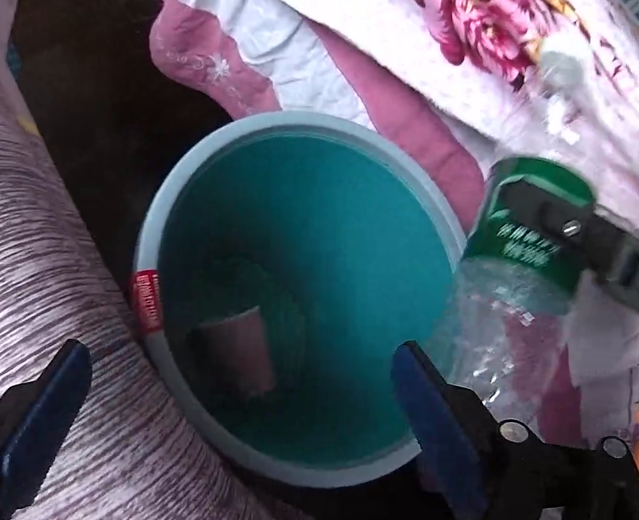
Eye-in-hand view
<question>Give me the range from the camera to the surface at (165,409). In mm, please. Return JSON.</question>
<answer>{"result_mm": 144}</answer>
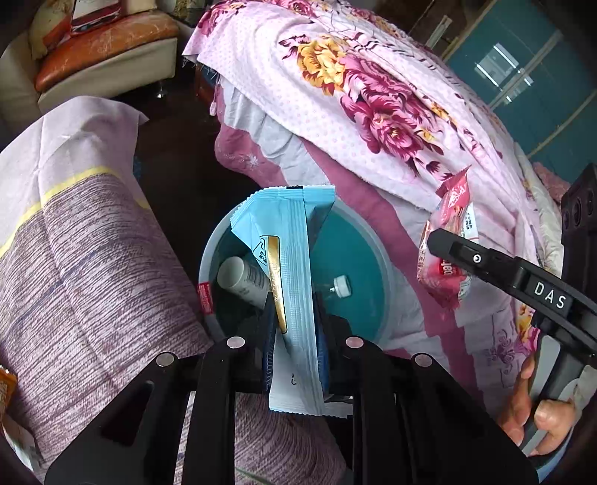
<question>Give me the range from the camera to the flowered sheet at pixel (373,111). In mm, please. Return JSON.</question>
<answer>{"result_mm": 248}</answer>
